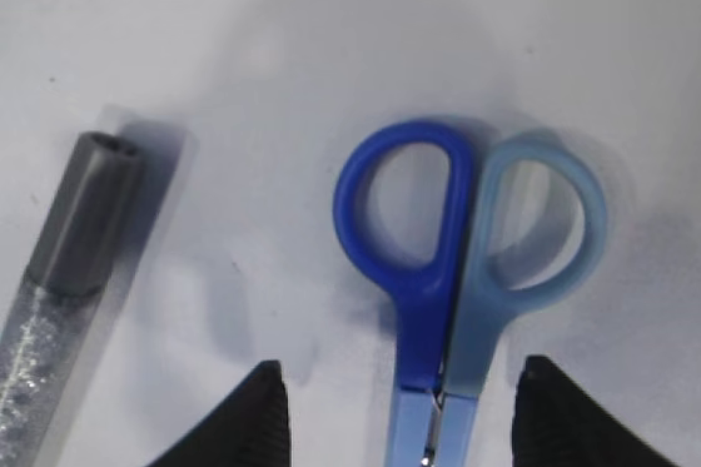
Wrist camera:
The blue scissors seen at (445, 347) is positioned to the gripper's right.
In the pointing direction, the distance still to close between the jaws and the blue scissors seen at (445, 347) is 0.7 cm.
